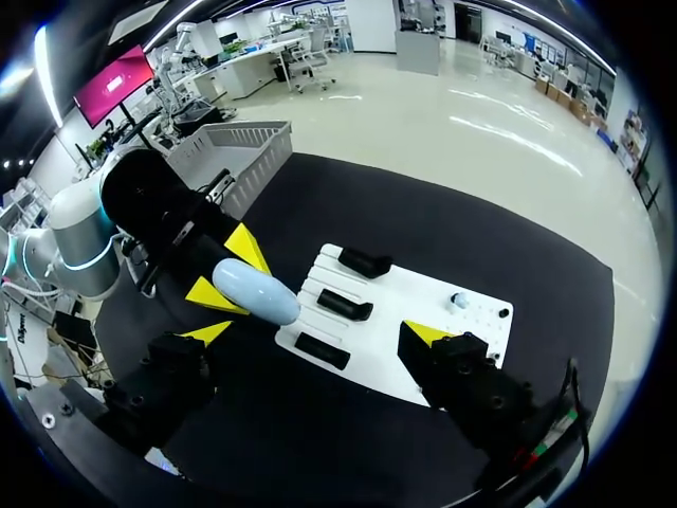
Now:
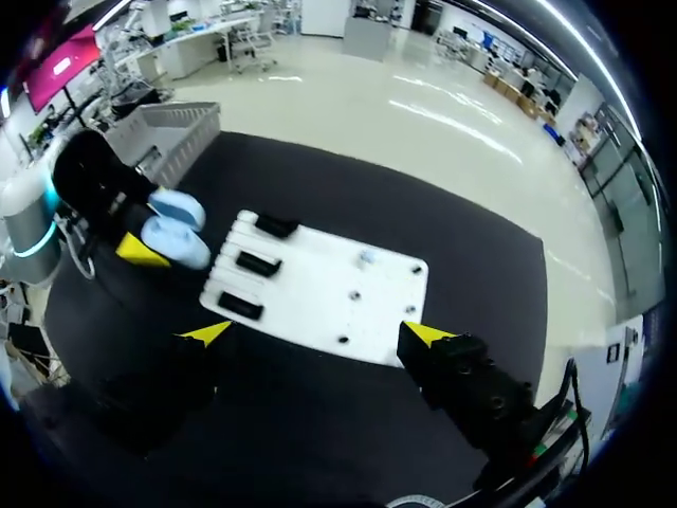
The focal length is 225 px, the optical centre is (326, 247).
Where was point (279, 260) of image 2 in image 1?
[367, 302]
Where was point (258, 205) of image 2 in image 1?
[342, 238]
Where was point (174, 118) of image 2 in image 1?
[241, 137]
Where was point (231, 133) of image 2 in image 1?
[305, 155]
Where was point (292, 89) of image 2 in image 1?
[355, 108]
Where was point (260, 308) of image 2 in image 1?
[344, 353]
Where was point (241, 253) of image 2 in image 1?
[323, 291]
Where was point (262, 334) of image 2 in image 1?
[343, 380]
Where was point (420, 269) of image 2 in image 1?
[507, 312]
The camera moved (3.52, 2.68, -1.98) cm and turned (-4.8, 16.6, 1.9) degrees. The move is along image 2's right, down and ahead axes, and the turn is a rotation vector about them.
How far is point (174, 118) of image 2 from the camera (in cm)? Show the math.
Same point in image 1: (241, 137)
Lens distortion: too large to triangulate
Depth by eye ≈ 40.9 cm
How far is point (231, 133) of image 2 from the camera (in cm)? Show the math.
Same point in image 1: (305, 155)
Lens distortion: too large to triangulate
Depth by eye ≈ 42.3 cm
